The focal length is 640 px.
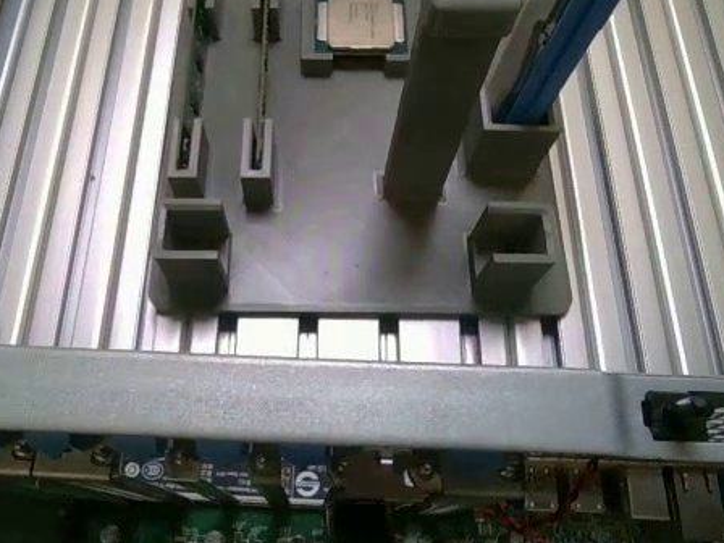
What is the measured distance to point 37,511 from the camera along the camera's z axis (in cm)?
21.7

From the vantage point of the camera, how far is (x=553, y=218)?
29.7cm

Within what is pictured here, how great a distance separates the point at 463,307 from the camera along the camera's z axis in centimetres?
31.6

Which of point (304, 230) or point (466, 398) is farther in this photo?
point (304, 230)

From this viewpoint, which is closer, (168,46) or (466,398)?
(466,398)

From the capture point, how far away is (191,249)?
0.995 feet

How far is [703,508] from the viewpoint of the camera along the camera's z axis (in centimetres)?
24.1

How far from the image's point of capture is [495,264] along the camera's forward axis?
0.29 metres

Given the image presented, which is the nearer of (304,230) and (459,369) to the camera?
(459,369)

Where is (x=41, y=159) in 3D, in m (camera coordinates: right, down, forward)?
(-0.174, -0.061, 0.331)

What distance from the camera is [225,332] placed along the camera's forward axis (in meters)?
0.30

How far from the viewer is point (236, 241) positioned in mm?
318

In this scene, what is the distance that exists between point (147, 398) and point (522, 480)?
0.315ft

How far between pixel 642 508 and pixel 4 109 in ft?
1.21

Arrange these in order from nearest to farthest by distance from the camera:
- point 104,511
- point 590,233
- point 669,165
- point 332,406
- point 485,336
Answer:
point 332,406 → point 104,511 → point 485,336 → point 590,233 → point 669,165

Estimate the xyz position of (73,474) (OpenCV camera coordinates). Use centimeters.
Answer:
(-7.2, 5.0, 15.1)

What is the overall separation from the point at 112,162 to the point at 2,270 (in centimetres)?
8.1

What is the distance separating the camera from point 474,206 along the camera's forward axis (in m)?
0.34

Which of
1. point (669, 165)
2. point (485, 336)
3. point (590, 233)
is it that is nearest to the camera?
point (485, 336)

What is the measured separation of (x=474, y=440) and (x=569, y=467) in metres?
0.15

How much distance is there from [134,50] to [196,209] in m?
0.15

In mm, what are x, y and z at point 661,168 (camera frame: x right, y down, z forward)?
(166, -57, 368)

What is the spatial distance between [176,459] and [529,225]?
0.20 meters
